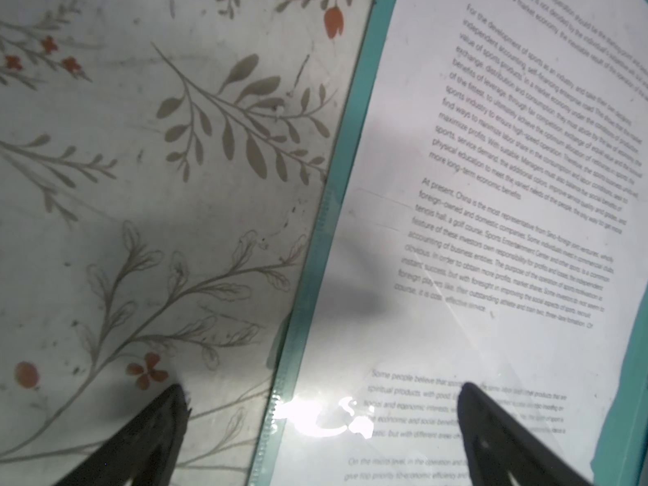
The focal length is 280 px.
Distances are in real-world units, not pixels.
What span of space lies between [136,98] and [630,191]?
251 mm

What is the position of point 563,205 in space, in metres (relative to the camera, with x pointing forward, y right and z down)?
(0.148, 0.128, -0.018)

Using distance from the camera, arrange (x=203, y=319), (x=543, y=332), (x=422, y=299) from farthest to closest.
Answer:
1. (x=543, y=332)
2. (x=422, y=299)
3. (x=203, y=319)

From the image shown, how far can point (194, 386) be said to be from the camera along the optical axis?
3.93 inches

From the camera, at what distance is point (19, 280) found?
0.270 ft

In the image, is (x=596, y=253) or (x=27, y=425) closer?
(x=27, y=425)

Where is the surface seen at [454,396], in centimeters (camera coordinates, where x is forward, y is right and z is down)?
(13.7, 6.4, 7.1)

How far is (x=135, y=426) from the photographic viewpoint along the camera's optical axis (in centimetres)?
7.4

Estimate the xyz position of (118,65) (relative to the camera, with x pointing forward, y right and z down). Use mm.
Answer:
(85, -64, -51)

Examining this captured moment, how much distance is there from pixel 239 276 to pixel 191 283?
0.054 feet

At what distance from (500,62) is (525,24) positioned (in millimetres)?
23

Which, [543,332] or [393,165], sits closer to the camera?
[393,165]

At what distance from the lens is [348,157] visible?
0.11 meters

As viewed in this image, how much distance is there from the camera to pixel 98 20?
8.2 cm

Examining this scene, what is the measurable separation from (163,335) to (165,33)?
0.09 m

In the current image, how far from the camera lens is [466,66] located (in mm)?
122

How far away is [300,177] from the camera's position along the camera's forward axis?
0.343 ft

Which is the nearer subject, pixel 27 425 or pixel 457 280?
pixel 27 425

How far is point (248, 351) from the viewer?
10.5cm

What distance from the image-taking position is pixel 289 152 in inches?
4.04

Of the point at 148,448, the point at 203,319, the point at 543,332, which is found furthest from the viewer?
the point at 543,332

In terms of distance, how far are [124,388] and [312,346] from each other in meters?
0.07

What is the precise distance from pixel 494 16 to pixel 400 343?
143 mm
